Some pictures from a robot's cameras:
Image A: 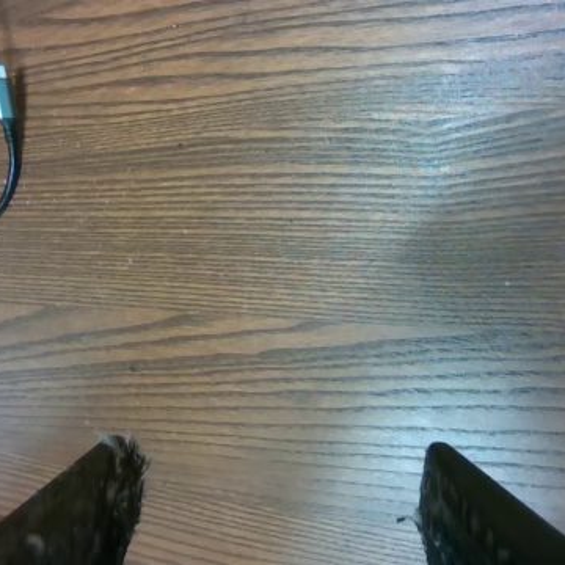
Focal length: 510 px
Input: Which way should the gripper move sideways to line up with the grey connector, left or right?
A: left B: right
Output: A
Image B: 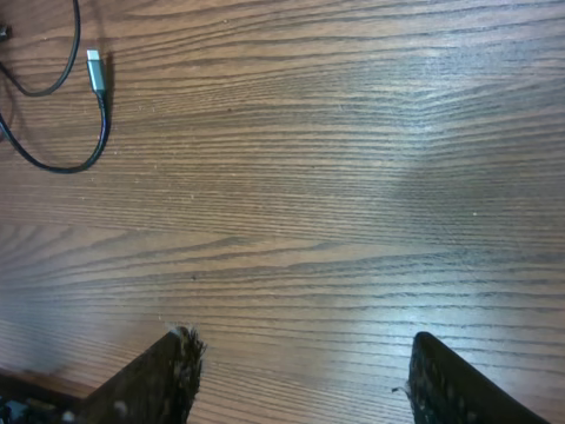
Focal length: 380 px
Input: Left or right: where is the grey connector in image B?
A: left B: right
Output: A
